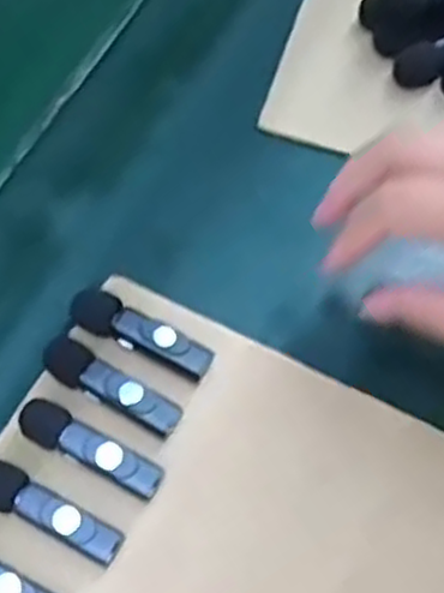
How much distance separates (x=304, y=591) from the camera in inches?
12.76

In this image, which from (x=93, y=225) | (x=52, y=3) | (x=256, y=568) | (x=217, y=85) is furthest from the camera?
(x=52, y=3)

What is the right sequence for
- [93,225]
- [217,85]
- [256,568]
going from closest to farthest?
1. [256,568]
2. [93,225]
3. [217,85]

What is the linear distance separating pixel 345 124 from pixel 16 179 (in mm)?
170

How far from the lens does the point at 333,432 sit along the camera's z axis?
0.359 metres

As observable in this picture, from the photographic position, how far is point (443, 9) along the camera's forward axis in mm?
456

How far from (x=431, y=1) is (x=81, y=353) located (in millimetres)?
252

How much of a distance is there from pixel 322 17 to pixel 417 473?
0.839ft

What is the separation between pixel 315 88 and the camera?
454 mm

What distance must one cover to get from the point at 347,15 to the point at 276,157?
3.89 inches

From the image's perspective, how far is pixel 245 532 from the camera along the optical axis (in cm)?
33.1

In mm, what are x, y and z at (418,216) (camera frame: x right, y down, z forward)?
(68, -27, 303)

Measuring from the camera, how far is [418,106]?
17.88 inches

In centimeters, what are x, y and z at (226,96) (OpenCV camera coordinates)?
(0.1, -10.0, 44.5)

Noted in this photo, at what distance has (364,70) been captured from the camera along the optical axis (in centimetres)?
46.2

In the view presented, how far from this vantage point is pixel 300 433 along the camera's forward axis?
1.170ft

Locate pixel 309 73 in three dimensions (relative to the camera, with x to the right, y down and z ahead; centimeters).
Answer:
(4.5, -11.4, 45.8)

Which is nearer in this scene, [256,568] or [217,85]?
[256,568]

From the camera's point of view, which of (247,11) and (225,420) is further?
(247,11)

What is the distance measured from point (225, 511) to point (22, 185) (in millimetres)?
196

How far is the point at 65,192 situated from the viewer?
41.6 centimetres

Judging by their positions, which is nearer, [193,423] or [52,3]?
[193,423]

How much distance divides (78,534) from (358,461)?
12.4 cm
